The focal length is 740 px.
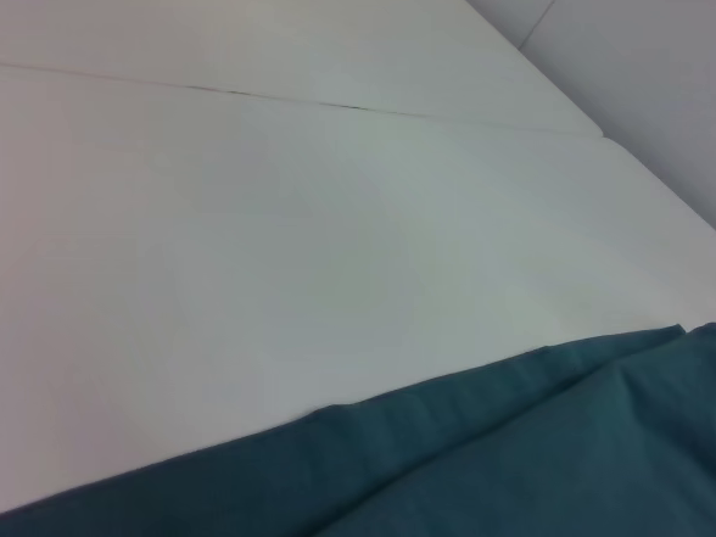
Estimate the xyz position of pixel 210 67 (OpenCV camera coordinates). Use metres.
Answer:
(-0.097, -0.131, 0.488)

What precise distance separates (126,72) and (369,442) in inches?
10.27

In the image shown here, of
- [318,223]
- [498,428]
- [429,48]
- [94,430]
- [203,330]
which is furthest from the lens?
[429,48]

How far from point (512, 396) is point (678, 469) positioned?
10.3 centimetres

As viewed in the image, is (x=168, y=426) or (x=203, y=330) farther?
(x=203, y=330)

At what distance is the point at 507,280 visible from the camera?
19.11 inches

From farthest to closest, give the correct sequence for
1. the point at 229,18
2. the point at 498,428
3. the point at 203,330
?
the point at 229,18 > the point at 498,428 > the point at 203,330

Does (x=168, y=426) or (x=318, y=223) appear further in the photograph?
(x=318, y=223)

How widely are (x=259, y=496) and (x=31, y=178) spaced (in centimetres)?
17.1

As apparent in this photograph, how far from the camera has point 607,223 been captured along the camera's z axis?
2.212 feet

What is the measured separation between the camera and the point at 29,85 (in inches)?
14.58

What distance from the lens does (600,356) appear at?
0.456 m

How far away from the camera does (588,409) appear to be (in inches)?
15.96

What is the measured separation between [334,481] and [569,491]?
12.3cm

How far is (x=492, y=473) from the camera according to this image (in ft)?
1.057

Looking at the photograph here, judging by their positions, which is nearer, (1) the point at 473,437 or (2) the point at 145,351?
(2) the point at 145,351

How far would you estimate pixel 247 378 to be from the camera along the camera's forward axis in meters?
0.300

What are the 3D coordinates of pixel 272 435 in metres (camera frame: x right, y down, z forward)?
(-0.033, 0.064, 0.282)

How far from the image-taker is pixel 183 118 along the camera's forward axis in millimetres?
424

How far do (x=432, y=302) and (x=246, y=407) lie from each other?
160mm

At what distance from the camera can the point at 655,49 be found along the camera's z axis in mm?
901

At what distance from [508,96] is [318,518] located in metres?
0.637

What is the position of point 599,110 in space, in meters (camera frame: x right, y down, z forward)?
(0.305, -0.200, 0.951)
